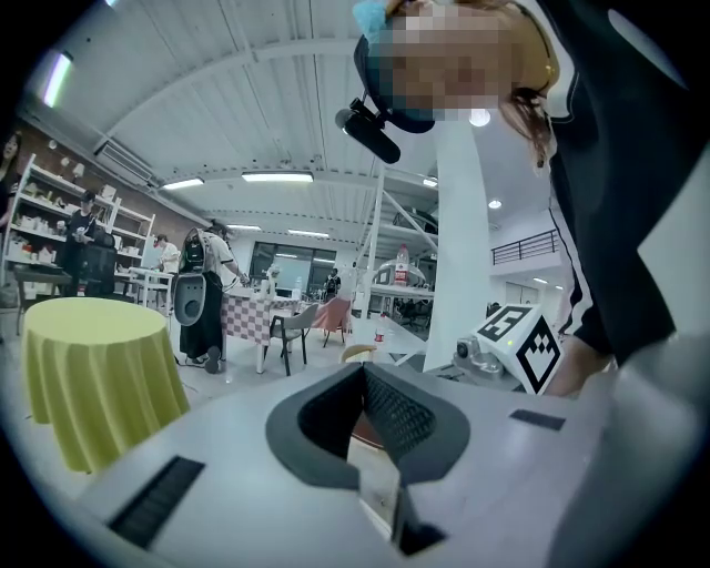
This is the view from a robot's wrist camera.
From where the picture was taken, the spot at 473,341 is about 16.3 centimetres away.
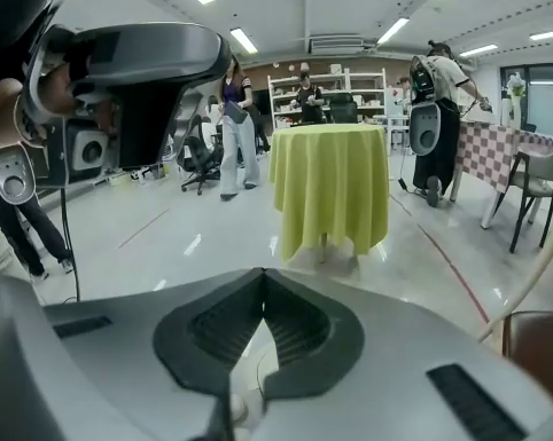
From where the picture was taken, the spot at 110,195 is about 241.3 centimetres away.
